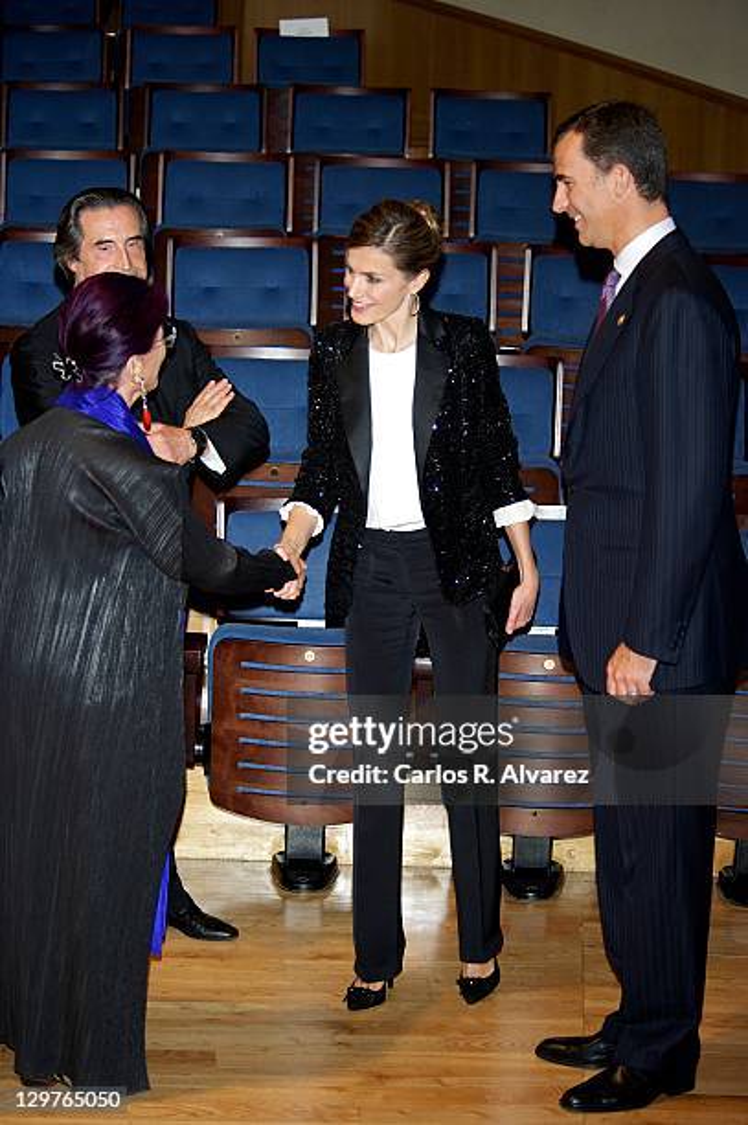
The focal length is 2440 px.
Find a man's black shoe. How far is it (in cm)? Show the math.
Location: (620, 1090)
Endpoints: (559, 1100), (691, 1079)
Span in pixels = √((691 − 559)² + (1100 − 1079)²) = 134 px
Actual span ≈ 26.6 cm
Distance = focal length × actual span ÷ span in pixels = 2440 × 26.6 ÷ 134 = 484.4 cm
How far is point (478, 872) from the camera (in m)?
5.34
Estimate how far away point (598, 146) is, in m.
4.70
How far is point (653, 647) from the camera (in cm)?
462.8
